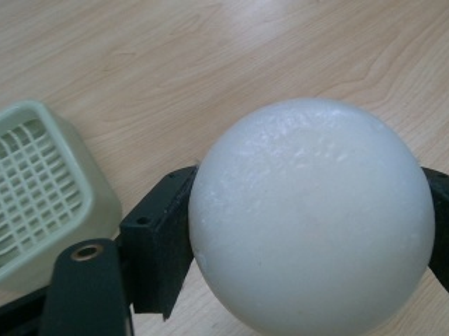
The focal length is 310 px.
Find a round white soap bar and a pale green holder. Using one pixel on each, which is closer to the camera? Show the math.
Round white soap bar: pixel (310, 213), depth ≈ 6.9 cm
Pale green holder: pixel (47, 203), depth ≈ 20.7 cm
Comparison: 6.9 < 20.7
Closer: round white soap bar
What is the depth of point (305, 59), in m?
0.267
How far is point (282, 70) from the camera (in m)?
0.264
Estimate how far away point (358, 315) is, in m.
0.069
